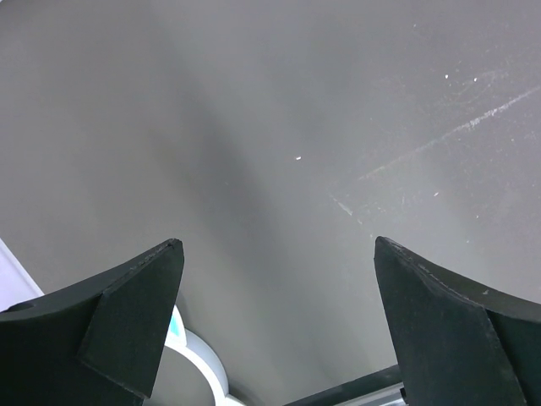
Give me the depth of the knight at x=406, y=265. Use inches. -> I'd need a view that shows the knight, and this one doesn't.
Camera-to-point at x=232, y=19 range? Use inches. -> 10.3 inches.
Find the scratched grey table and give the pixel. -> x=279, y=127
